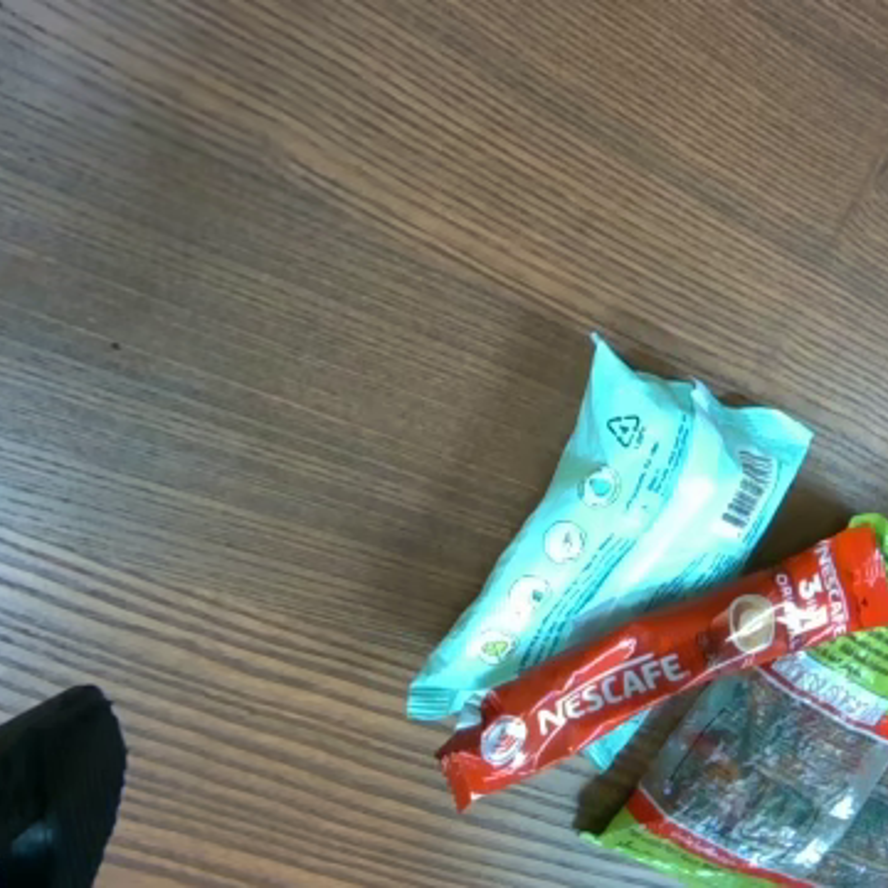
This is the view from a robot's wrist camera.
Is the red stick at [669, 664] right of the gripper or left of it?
right

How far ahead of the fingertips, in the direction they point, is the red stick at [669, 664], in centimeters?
approx. 11.5 cm

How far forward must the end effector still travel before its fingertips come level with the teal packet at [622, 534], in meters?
approx. 0.124 m

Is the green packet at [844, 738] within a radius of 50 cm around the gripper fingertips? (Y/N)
Y

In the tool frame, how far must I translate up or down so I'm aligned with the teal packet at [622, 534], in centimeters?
down: 5.1 cm

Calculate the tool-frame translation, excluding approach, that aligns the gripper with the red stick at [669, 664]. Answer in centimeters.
right: 4.5 cm / down: 9.1 cm

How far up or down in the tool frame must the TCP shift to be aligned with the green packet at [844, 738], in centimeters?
down: 14.6 cm

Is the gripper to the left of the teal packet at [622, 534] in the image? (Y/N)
Y

